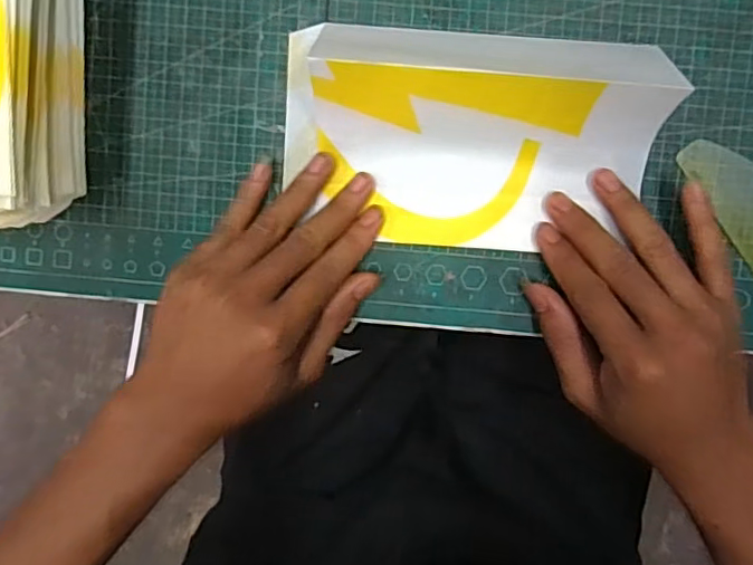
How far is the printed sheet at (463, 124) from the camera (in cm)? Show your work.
Edge pixels: (286, 67), (689, 95)
True span ≈ 20.5 cm
Apparent span = √((689 − 286)² + (95 − 67)²) = 404 px
Focal length ≈ 630 px
Depth = focal length × true span ÷ apparent span = 630 × 20.5 ÷ 404 = 32.0 cm
